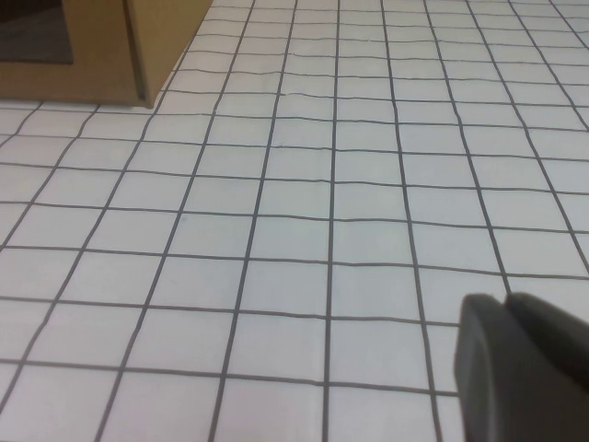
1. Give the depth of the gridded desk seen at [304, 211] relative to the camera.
34.6cm.
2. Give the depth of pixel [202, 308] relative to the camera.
28.7cm.
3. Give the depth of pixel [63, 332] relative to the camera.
27.8cm.
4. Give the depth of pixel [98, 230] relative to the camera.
33.6cm.
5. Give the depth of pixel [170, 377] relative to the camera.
25.7cm.
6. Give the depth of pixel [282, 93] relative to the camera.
46.4cm.
